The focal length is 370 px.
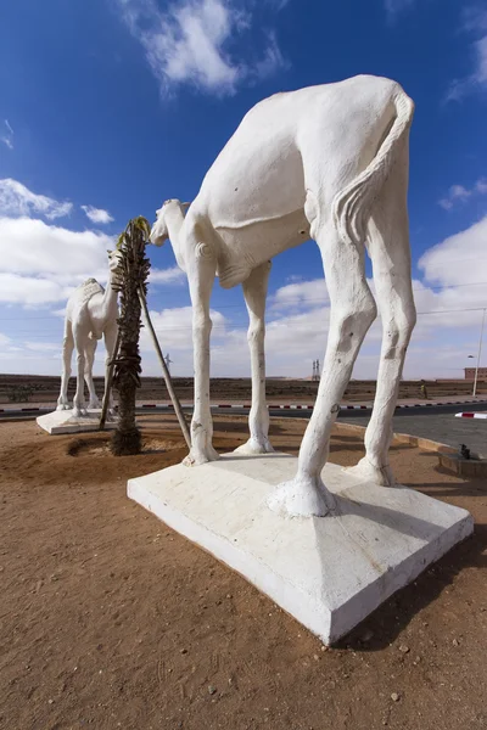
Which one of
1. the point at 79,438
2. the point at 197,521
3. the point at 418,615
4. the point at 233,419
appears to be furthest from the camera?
the point at 233,419

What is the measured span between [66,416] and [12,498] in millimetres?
5700

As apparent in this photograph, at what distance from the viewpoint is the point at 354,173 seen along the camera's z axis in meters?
2.54

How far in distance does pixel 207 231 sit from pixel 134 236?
400 centimetres

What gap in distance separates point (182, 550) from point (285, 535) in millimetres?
917

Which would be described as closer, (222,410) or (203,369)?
(203,369)

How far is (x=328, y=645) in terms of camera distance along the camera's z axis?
5.91 feet

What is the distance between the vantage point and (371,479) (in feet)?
9.98

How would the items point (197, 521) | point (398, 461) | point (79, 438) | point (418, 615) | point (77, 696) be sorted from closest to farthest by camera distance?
point (77, 696) < point (418, 615) < point (197, 521) < point (398, 461) < point (79, 438)

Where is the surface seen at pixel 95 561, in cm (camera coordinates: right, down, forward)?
(-107, 142, 271)

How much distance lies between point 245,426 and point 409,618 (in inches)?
340

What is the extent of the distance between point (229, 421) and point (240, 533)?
30.3 ft

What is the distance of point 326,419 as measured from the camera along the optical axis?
247 cm

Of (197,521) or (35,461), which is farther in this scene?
(35,461)

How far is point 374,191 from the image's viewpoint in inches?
97.0

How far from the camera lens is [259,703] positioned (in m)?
1.53

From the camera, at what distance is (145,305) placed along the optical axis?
6309 mm

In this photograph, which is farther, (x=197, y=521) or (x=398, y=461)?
(x=398, y=461)

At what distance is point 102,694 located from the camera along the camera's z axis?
1.58 m

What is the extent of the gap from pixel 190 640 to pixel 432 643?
1206mm

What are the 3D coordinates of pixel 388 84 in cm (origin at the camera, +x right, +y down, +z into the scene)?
(103, -198, 264)

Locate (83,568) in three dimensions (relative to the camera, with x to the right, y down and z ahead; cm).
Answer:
(-112, 142, 261)

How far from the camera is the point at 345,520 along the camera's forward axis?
2418mm
